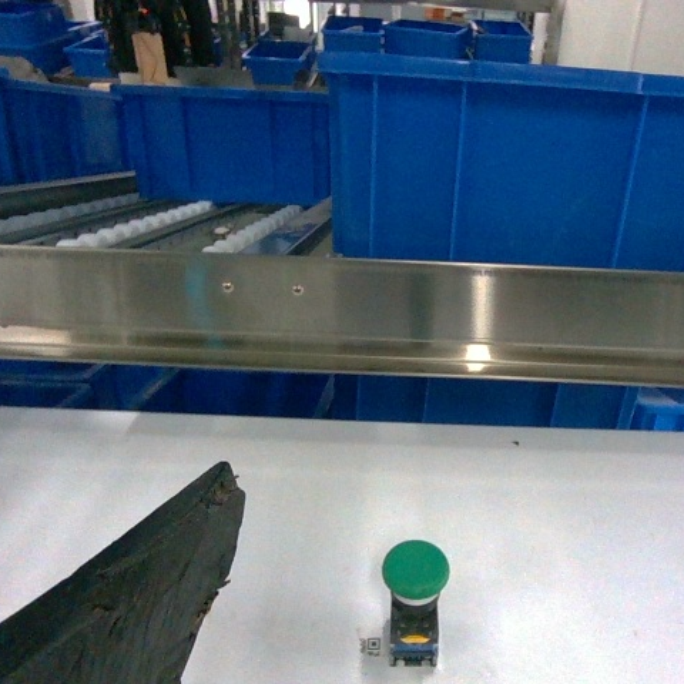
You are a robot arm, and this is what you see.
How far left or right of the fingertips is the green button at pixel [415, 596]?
Maybe 1.5 cm to the left.
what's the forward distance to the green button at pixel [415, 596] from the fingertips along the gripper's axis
Around 12.7 cm forward.
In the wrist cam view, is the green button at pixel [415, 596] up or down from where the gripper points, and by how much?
I'd say 20.2 cm down.
